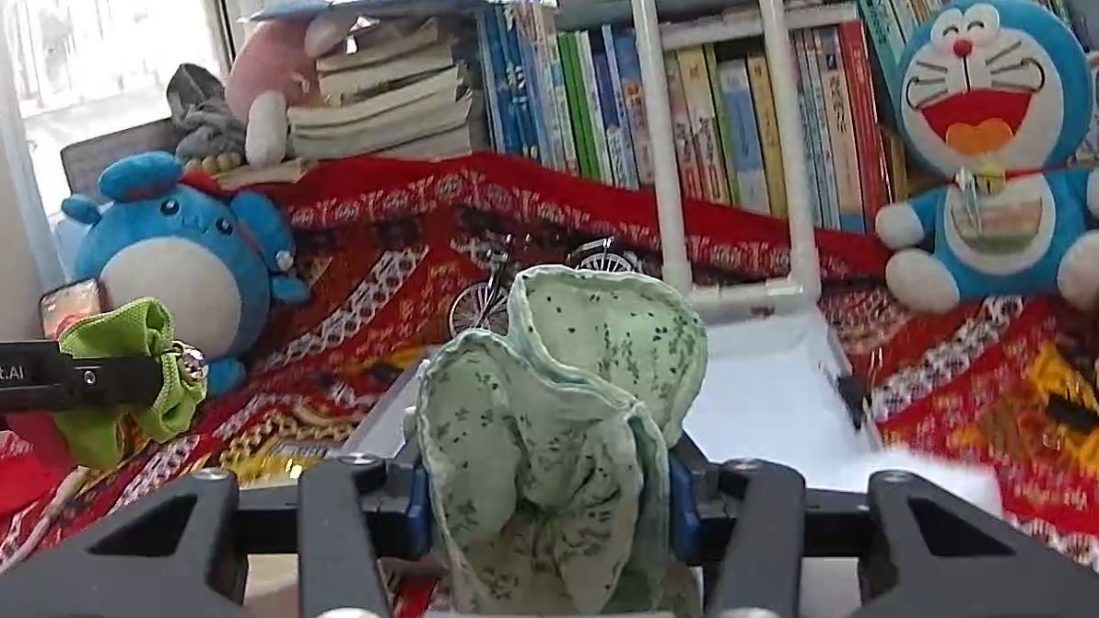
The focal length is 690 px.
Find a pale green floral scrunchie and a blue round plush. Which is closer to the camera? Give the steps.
Pale green floral scrunchie: pixel (546, 432), depth: about 11.8 cm
Blue round plush: pixel (168, 240), depth: about 56.6 cm
Comparison: 11.8 < 56.6
Answer: pale green floral scrunchie
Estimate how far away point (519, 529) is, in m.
0.12
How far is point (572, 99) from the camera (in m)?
0.62
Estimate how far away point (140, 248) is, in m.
0.55
